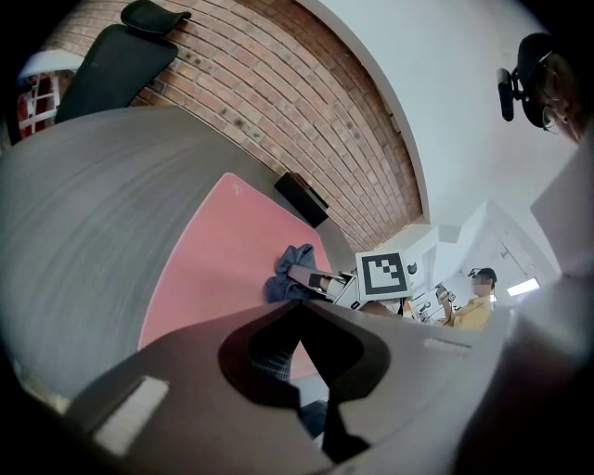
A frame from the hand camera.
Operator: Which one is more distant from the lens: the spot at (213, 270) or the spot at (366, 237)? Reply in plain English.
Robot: Of the pair the spot at (213, 270) and the spot at (366, 237), the one farther out is the spot at (366, 237).
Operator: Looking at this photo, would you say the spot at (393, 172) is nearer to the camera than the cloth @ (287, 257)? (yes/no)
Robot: no
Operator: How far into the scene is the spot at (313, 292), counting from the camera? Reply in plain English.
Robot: Looking through the camera, the spot at (313, 292) is about 8.6 in away.
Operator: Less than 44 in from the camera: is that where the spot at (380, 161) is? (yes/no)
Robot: yes
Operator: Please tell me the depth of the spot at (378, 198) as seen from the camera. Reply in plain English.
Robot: The camera is separated from the spot at (378, 198) by 36.4 in.
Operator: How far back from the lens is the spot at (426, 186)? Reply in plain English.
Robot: The depth of the spot at (426, 186) is 28.7 in.
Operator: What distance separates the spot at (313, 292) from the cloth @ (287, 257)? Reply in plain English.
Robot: The straight-line distance between the spot at (313, 292) and the cloth @ (287, 257) is 3.1 in.
